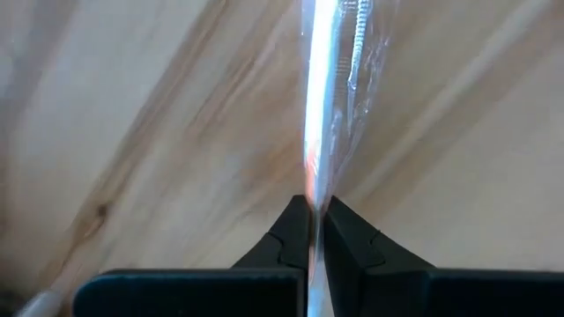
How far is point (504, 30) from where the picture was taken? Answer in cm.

9.4 cm, roughly.

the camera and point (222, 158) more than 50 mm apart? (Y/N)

Y

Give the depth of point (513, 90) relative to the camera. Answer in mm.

Its depth is about 101 mm.

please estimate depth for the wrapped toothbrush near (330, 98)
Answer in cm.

9.6 cm.

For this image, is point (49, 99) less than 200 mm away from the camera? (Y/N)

Y

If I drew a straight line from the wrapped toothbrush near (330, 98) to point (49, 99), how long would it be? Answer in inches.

Best guess: 3.8 in.

